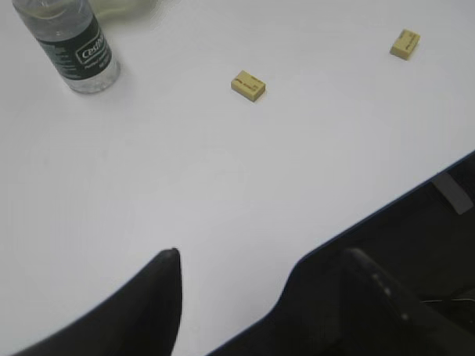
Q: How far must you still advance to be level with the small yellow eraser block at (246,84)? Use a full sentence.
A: To be level with the small yellow eraser block at (246,84), the gripper must still advance 31.0 cm.
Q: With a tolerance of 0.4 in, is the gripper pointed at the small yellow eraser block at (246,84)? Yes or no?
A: no
